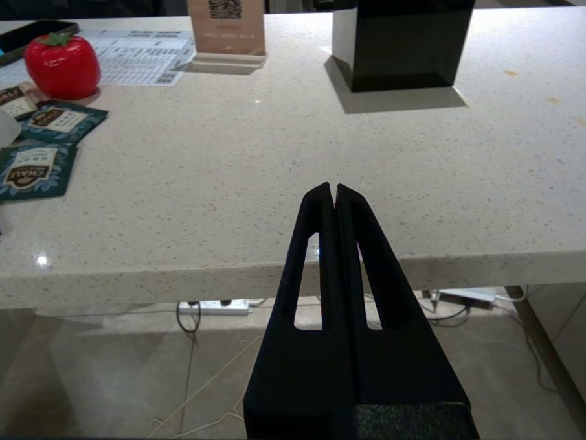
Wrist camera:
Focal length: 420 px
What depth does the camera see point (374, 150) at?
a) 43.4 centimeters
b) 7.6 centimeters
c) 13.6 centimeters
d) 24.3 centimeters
a
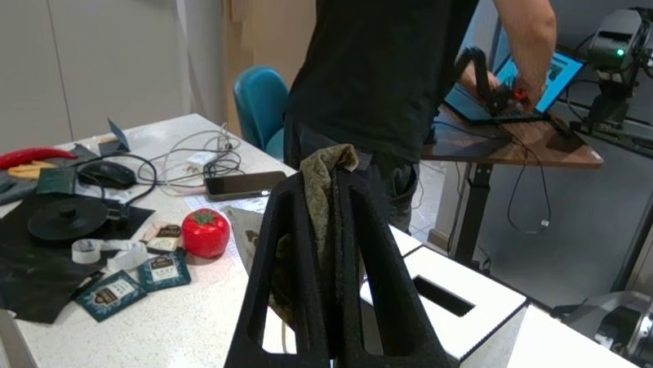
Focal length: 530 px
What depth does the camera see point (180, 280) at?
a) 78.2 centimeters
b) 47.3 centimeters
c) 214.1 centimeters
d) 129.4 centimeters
a
